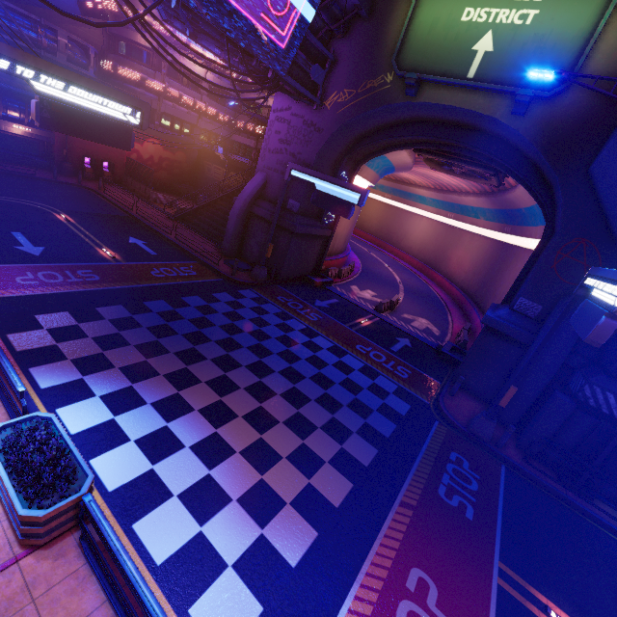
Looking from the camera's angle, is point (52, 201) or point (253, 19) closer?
point (253, 19)

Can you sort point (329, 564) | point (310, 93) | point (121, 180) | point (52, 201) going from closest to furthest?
point (329, 564) → point (310, 93) → point (52, 201) → point (121, 180)

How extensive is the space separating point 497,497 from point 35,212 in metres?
26.5

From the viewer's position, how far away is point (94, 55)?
28344mm

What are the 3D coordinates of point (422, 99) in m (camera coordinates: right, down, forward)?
(5.65, -10.32, 15.26)

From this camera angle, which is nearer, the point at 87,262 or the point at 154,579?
the point at 154,579

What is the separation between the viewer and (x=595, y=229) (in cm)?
1244

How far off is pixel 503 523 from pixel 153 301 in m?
15.0

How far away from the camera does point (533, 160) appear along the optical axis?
48.4 ft

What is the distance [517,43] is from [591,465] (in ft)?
54.0

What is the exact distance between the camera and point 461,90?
14.3 meters

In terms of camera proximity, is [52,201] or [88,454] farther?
[52,201]

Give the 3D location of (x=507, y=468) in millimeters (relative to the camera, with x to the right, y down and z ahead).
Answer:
(7366, 5903, 11414)

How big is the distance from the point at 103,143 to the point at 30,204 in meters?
14.0

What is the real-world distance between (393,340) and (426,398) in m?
5.34

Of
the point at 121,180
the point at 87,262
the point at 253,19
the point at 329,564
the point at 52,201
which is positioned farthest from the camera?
the point at 121,180

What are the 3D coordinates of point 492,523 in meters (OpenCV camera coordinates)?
(5.30, 6.19, 8.91)

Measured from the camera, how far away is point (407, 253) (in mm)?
51469

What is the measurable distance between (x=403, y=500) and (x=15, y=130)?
36.6 meters

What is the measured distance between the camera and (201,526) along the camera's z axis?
6.35 meters

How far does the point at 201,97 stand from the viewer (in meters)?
34.7

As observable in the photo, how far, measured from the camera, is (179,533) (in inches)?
241

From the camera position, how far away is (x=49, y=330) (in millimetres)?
9961
